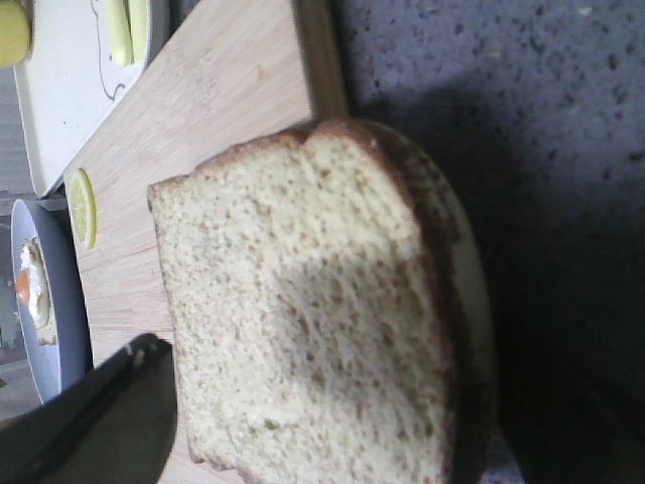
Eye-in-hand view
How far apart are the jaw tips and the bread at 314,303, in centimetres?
My estimate: 2cm.
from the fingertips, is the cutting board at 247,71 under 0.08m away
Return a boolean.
false
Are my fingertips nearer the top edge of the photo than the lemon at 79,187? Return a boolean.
False.
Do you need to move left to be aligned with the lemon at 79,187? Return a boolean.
true
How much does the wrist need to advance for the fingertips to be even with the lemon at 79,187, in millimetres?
Around 248mm to go.
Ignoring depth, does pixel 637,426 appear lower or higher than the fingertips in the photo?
Pixel 637,426 is lower in the photo.
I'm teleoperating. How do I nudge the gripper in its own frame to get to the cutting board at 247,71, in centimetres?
It's 3cm left, 6cm up and 9cm forward in the gripper's frame.
